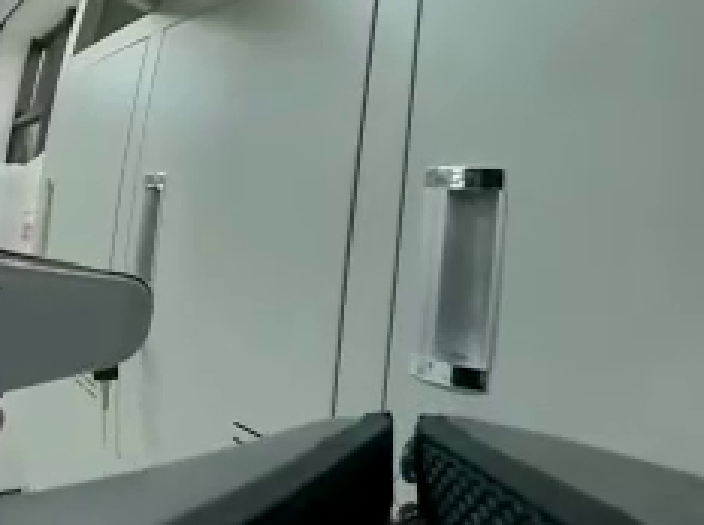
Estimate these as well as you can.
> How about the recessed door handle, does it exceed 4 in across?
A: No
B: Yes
A
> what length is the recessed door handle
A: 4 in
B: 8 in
A
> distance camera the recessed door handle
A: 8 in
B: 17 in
A
